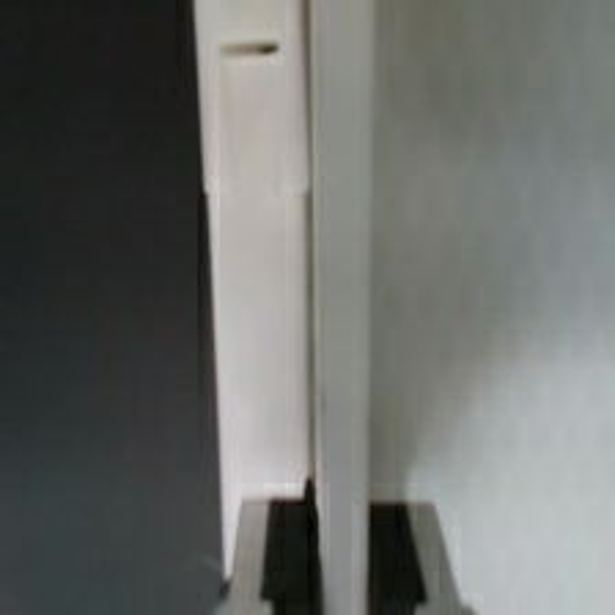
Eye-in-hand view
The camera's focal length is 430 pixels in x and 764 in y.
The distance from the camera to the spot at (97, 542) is 0.146 m.
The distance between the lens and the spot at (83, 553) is 0.147 m.
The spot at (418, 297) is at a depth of 0.085 m.
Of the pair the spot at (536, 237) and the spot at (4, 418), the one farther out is the spot at (4, 418).
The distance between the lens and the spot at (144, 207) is 0.122 m.
